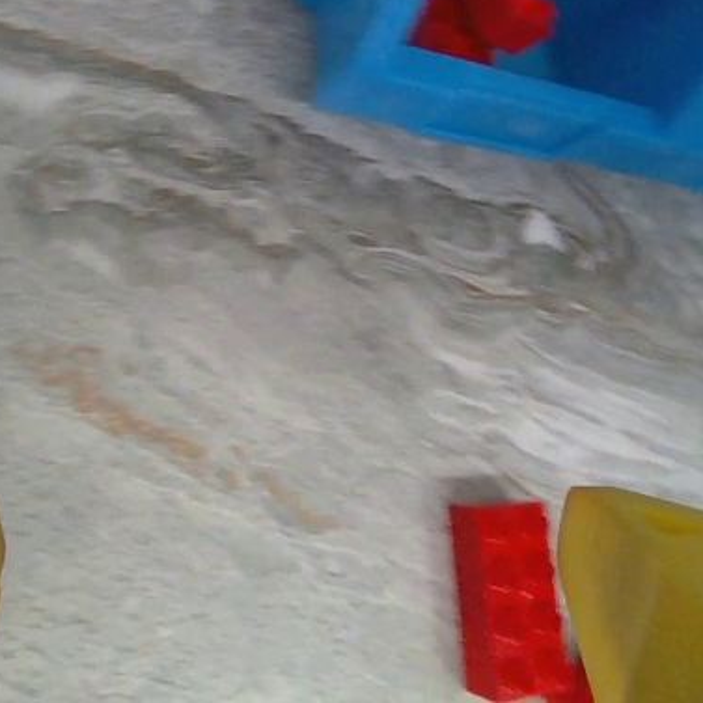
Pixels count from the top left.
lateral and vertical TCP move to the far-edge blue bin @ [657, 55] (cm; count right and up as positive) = [+15.6, +1.8]
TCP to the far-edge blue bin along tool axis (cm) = 23.7
